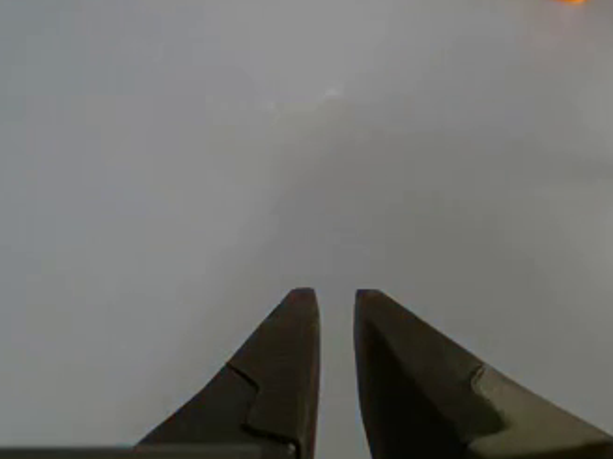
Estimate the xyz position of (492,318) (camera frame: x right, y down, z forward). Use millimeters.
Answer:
(80, 38, 265)

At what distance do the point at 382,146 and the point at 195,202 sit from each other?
0.324 feet

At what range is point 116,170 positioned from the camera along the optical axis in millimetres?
246

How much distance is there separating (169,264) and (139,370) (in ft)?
0.139

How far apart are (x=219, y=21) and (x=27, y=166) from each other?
12.6 cm

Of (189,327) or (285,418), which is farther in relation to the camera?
(189,327)

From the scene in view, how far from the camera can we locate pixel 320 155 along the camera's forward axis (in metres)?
0.282

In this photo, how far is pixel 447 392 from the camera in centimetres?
7.0

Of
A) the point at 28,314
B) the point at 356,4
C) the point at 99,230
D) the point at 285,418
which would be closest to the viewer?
the point at 285,418

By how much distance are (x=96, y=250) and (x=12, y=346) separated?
0.045 meters

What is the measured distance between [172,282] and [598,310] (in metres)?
0.195

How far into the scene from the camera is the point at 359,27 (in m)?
0.337

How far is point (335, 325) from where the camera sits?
241 mm

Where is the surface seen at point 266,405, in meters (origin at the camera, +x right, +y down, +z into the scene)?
(-0.004, 0.019, 0.065)

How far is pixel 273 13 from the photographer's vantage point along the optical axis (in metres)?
0.321

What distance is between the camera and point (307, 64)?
31.0cm

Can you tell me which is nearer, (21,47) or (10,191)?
(10,191)

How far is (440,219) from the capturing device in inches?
11.17

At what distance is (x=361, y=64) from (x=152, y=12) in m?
0.110

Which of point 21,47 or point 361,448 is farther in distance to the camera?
point 21,47

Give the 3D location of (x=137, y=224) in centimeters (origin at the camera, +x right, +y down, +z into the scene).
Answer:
(-6.6, -0.2, 23.7)

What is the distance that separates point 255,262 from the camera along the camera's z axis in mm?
244

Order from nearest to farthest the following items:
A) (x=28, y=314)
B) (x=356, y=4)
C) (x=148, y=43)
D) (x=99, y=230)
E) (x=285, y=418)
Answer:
(x=285, y=418) < (x=28, y=314) < (x=99, y=230) < (x=148, y=43) < (x=356, y=4)
